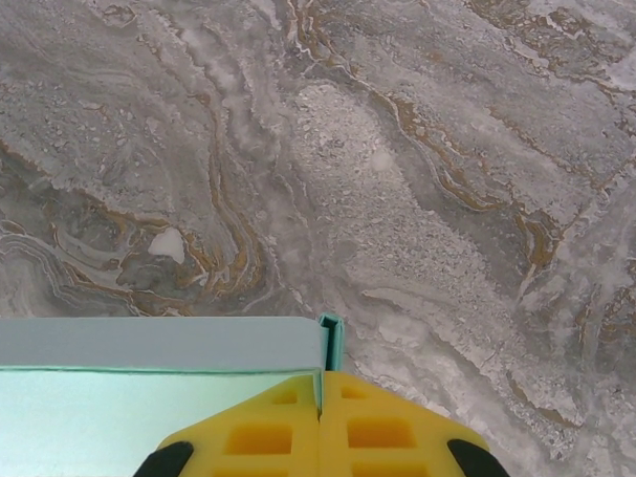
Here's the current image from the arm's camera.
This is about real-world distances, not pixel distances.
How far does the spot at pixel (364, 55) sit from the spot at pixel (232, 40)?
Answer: Around 3.3 in
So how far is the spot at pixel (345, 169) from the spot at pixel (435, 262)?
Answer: Around 2.8 in
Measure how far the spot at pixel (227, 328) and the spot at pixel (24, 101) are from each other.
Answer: Around 9.5 in
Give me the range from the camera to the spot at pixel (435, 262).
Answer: Around 8.5 in
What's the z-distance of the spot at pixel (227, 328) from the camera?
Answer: Around 4.2 in
